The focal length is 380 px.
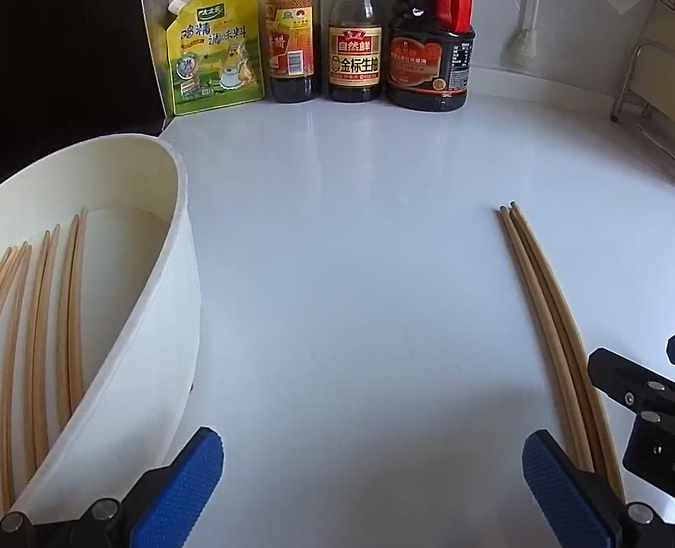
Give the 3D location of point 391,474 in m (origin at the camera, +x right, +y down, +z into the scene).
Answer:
(0.022, 0.084, 0.143)

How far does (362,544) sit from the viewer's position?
0.122 meters

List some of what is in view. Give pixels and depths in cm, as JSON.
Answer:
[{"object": "white oval tray", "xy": [171, 258], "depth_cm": 12.3}, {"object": "yellow seasoning pouch", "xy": [214, 55], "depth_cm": 42.0}]

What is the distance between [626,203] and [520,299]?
0.211 metres

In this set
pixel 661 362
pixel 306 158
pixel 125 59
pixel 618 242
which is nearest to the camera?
pixel 661 362

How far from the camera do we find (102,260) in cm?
21.2

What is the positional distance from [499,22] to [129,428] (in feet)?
1.909

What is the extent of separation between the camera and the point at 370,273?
0.742 feet

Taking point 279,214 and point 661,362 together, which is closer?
point 661,362

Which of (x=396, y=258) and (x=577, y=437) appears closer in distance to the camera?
(x=577, y=437)

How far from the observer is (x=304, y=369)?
18.2cm

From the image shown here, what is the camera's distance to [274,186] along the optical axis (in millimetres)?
300

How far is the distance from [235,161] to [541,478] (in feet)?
1.112

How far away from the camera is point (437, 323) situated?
0.198m

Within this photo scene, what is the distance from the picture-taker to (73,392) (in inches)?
5.65

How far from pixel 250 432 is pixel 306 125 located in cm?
32.6

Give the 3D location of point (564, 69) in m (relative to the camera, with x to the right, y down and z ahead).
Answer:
(0.327, -0.326, 0.436)

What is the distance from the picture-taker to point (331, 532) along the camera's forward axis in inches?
4.97
